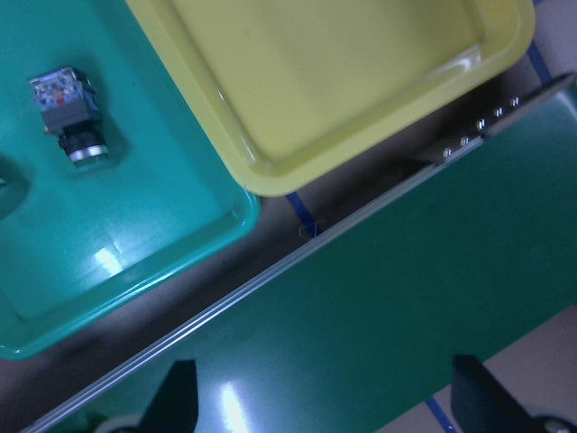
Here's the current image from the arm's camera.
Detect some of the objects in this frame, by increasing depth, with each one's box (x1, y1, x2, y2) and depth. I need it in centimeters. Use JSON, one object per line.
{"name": "yellow plastic tray", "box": [128, 0, 535, 196], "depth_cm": 33.6}
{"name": "teal plastic tray", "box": [0, 0, 259, 359], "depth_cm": 34.6}

